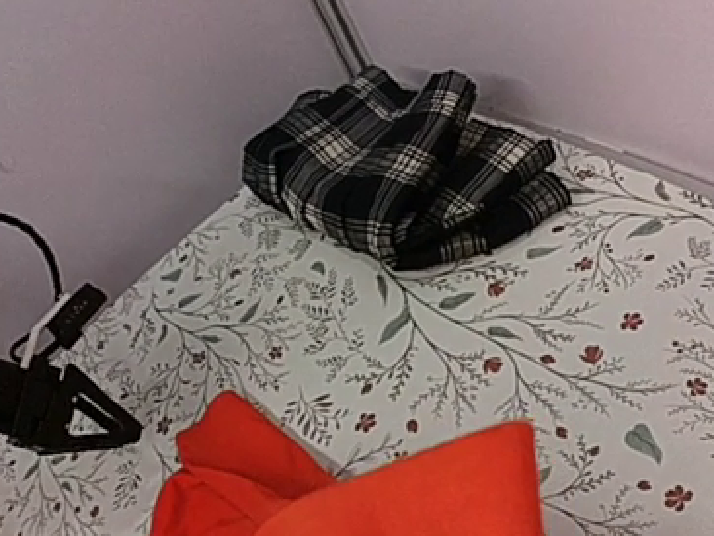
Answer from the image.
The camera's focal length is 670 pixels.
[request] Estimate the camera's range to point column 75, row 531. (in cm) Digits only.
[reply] 54.3
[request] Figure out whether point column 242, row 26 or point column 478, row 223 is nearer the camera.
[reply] point column 478, row 223
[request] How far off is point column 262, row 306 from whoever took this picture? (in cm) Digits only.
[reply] 63.8
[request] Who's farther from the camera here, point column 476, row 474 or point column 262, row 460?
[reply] point column 262, row 460
